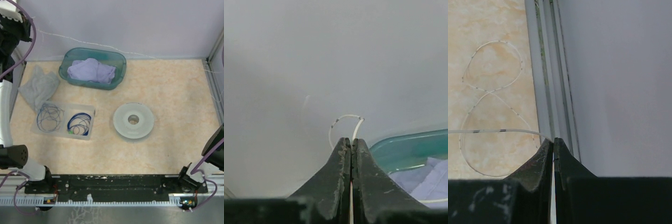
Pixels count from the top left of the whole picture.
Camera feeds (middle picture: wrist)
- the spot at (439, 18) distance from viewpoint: 19.4in
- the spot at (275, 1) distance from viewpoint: 16.9in
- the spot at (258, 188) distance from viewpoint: 28.5in
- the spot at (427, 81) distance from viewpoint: 23.0in
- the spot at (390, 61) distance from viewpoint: 21.1in
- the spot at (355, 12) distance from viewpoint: 18.1in
